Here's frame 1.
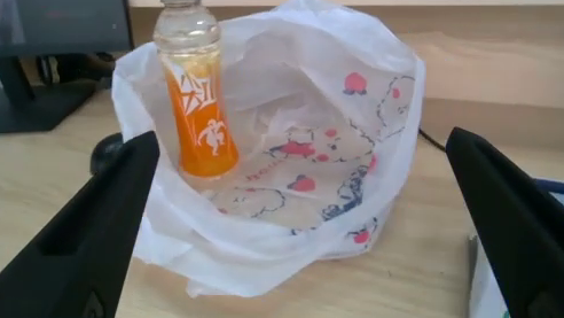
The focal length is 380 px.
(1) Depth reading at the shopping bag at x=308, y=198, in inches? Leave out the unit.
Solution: 15.7
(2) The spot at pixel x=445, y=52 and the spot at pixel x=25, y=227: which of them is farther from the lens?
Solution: spot at pixel x=445, y=52
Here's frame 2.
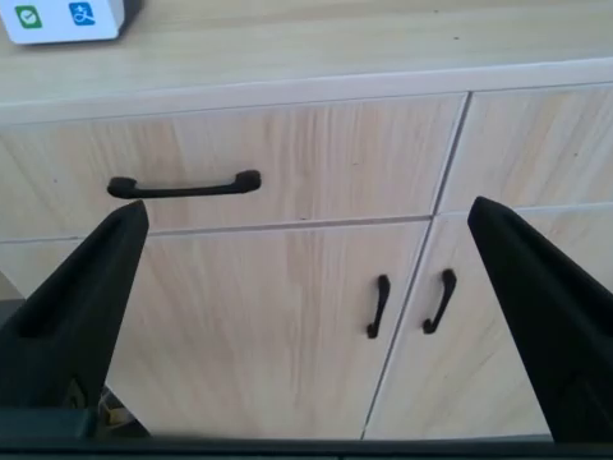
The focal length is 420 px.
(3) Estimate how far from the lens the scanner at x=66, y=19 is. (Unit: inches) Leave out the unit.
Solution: 13.1
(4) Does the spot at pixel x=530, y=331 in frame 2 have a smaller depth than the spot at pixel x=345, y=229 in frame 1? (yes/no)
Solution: yes
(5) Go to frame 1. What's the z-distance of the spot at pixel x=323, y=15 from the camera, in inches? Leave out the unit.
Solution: 15.4
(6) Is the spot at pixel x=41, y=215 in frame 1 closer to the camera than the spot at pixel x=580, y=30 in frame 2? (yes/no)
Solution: no
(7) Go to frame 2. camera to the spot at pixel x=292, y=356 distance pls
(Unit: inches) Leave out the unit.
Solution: 27.3
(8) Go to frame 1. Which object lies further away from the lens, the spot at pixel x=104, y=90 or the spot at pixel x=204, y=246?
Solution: spot at pixel x=104, y=90
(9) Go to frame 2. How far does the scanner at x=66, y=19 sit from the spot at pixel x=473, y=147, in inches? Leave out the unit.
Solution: 14.2
